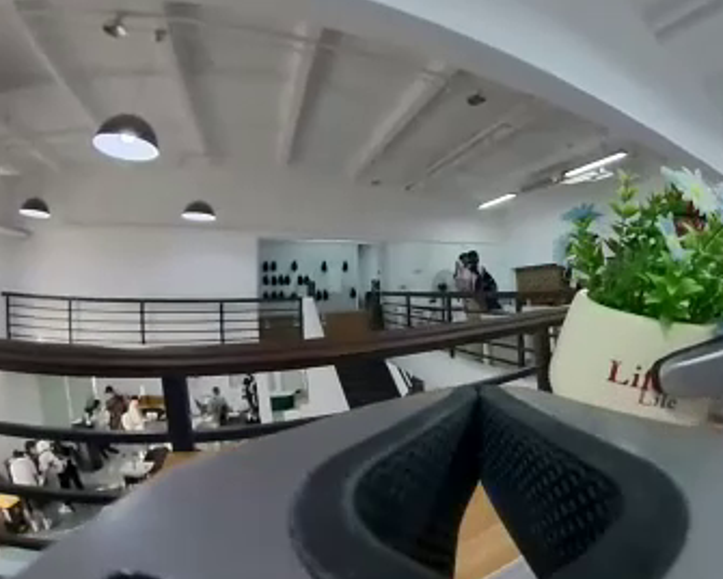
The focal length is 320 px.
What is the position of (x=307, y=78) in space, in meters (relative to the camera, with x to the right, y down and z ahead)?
(-0.819, -2.537, 3.679)

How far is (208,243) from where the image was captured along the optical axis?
6157 millimetres

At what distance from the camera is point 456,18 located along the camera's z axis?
102.7 cm

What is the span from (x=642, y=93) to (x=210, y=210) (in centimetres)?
567.1

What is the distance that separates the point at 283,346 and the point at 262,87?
4.228m

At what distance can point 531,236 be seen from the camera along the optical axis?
17.842 feet

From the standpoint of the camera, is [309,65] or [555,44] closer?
[555,44]

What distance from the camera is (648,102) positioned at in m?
1.508

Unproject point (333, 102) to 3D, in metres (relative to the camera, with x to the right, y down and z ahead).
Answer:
(-0.525, -2.566, 4.252)

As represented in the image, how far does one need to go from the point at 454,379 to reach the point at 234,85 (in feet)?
16.194

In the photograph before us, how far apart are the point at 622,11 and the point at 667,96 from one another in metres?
0.882

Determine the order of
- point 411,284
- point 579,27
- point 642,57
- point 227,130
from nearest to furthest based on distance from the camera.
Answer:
point 579,27 < point 642,57 < point 227,130 < point 411,284

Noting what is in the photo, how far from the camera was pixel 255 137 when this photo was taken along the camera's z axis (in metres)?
5.294

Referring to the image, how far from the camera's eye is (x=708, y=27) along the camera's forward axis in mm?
1256

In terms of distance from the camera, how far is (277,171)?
6.185 meters

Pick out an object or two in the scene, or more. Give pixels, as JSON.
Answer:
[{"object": "pot", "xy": [624, 364]}]

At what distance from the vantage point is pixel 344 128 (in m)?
4.996

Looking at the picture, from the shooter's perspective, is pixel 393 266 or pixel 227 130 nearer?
pixel 227 130
